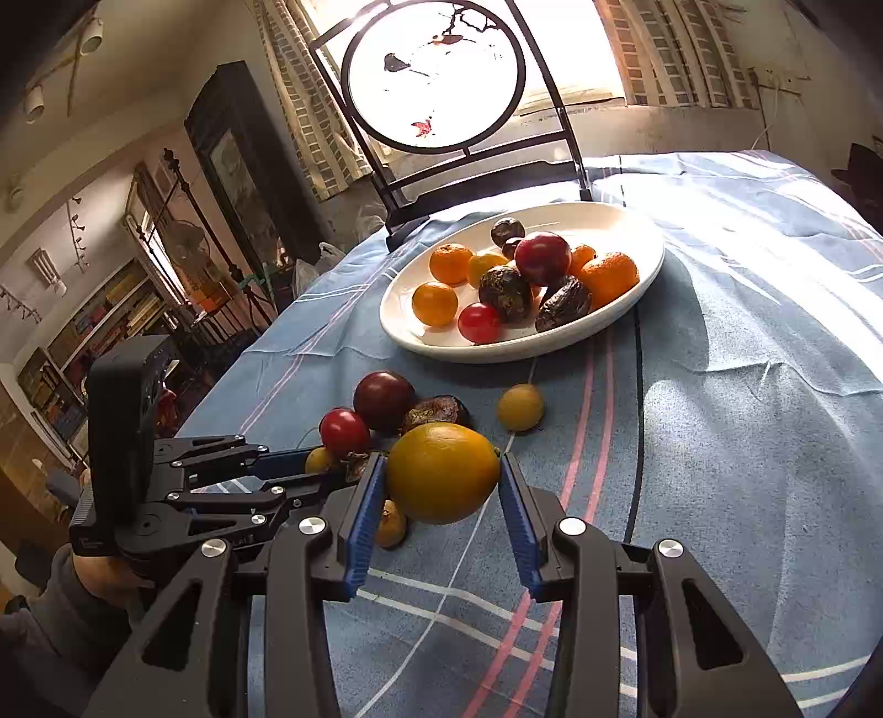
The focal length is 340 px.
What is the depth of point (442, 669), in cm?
9.8
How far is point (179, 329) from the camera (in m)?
3.186
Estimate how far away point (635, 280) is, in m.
0.185
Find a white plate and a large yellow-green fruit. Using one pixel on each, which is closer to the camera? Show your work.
White plate: pixel (608, 228), depth ≈ 28.2 cm
Large yellow-green fruit: pixel (442, 469), depth ≈ 10.9 cm
Compare the depths: 10.9 < 28.2
Closer: large yellow-green fruit
